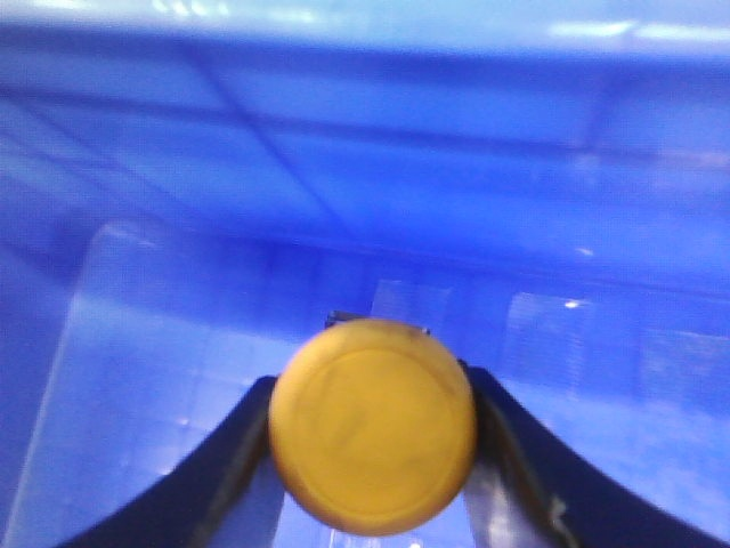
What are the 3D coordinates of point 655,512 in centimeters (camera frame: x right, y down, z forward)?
(3.5, 3.0, 6.7)

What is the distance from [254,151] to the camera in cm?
14.5

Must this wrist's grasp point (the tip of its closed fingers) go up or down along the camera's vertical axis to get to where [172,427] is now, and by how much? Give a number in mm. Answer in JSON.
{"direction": "down", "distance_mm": 39}

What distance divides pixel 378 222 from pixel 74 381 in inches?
6.31

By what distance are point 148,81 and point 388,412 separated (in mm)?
82

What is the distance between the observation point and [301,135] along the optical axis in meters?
0.13

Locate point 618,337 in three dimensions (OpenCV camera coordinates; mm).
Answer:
(98, 29, 215)

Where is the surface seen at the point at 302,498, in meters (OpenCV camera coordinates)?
(-0.010, 0.041, 0.097)

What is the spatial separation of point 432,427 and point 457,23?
0.214 feet

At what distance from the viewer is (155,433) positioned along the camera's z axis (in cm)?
24.2

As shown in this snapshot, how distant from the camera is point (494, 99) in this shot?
9.9cm

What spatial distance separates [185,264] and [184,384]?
0.05m

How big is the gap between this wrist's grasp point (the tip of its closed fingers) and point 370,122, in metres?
0.06

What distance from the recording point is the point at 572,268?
20.6cm

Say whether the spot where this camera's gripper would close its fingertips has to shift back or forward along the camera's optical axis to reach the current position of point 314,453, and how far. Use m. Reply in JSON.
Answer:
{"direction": "back", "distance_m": 0.020}

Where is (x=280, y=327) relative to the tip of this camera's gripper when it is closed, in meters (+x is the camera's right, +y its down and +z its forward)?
(-0.038, -0.004, 0.124)

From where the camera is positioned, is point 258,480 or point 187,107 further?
point 187,107

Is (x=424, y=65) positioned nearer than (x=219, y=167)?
Yes

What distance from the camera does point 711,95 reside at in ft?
0.28

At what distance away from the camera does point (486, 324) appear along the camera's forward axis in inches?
8.84

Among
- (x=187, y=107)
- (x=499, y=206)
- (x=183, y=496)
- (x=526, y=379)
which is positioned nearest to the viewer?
(x=183, y=496)

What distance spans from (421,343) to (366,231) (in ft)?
0.36

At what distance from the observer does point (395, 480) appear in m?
0.10

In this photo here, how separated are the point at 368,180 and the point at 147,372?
152 mm

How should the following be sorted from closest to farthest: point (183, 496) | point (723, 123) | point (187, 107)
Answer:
point (183, 496) → point (723, 123) → point (187, 107)

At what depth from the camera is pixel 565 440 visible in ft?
0.69
